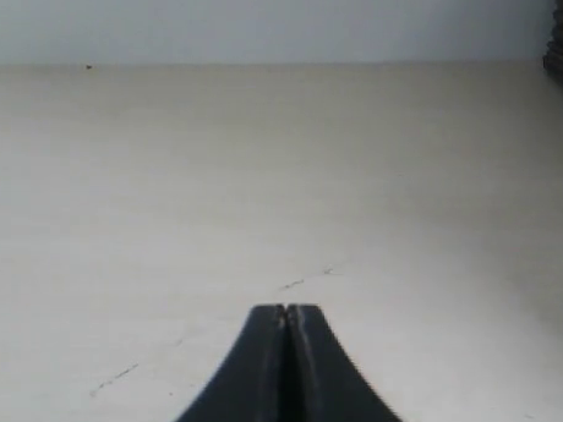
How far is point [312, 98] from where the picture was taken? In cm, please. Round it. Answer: 60 cm
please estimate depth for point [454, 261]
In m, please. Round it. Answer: 0.39 m
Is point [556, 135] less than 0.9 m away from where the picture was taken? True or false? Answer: True
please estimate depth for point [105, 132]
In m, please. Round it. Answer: 0.55 m
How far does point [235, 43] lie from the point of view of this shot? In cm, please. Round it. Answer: 66 cm
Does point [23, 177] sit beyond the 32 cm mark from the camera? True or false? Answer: True
